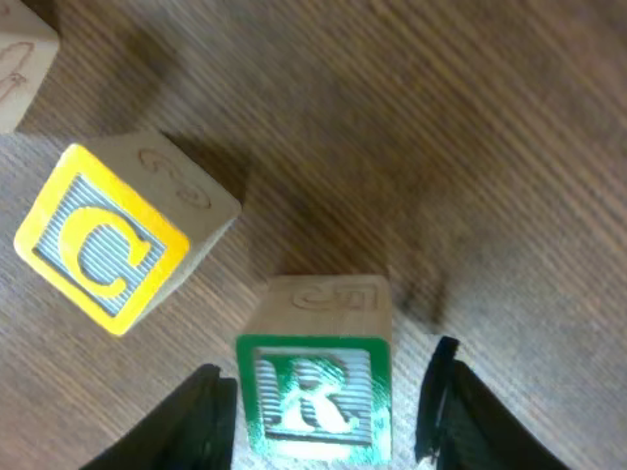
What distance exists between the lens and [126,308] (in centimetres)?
8.6

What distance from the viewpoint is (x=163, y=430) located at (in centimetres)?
6.2

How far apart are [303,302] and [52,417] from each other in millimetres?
109

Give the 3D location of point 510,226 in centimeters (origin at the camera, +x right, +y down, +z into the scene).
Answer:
(4.5, -0.2, 9.8)

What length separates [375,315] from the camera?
8.8 cm

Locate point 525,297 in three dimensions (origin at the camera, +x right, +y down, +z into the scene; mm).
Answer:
(51, 15, 102)

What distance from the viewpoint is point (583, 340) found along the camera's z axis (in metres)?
0.103

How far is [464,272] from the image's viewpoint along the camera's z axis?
103 millimetres

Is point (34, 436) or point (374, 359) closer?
point (374, 359)

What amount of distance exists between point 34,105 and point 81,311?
0.060 meters

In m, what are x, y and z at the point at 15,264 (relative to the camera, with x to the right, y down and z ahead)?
(-0.090, 0.009, 0.125)

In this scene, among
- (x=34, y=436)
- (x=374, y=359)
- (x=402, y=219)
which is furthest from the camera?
(x=34, y=436)

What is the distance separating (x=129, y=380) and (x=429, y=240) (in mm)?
100

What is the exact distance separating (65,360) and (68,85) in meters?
0.085

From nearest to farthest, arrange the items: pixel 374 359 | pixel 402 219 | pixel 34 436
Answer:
pixel 374 359 → pixel 402 219 → pixel 34 436

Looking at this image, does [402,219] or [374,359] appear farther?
[402,219]

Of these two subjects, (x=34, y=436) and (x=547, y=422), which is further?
(x=34, y=436)

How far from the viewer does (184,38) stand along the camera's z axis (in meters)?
0.097

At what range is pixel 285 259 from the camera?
0.109 metres

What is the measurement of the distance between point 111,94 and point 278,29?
0.148 ft

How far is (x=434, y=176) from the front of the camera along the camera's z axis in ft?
0.319

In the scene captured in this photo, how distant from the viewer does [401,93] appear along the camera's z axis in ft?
0.305

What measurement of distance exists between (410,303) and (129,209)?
0.227ft
